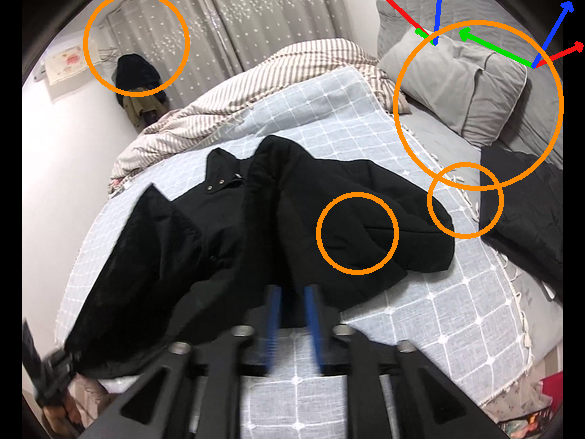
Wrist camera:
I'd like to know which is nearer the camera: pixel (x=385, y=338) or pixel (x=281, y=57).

Pixel (x=385, y=338)

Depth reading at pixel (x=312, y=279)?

24.3 centimetres

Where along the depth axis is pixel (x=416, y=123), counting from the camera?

52.9 centimetres

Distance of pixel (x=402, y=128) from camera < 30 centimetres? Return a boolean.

False

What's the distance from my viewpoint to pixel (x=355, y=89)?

58.0 centimetres

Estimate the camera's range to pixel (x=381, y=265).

22.9 centimetres

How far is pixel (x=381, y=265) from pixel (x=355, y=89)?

66.7 centimetres

